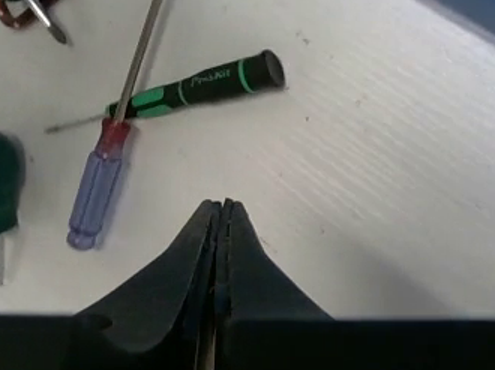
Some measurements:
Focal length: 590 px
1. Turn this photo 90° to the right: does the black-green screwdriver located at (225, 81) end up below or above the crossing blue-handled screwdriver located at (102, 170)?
below
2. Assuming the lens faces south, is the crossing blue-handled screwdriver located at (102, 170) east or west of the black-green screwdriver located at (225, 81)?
east
